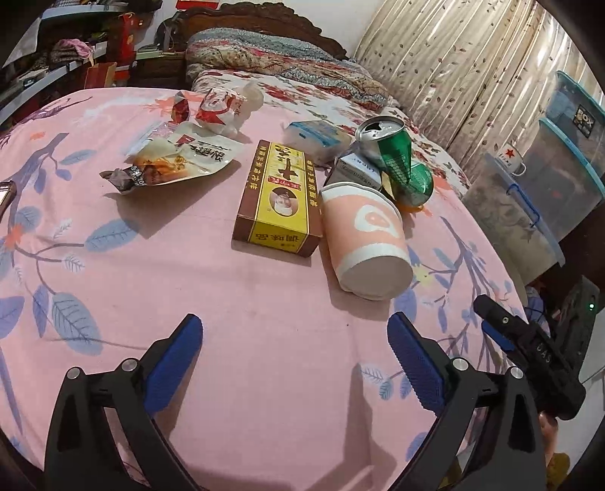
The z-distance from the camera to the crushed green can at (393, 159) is 19.5 cm.
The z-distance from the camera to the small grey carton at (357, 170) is 19.6 cm.
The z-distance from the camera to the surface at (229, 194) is 18.7 cm.
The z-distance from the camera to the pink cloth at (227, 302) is 13.2 cm.
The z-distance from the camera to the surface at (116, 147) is 17.2 cm.
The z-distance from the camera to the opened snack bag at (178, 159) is 16.3 cm.
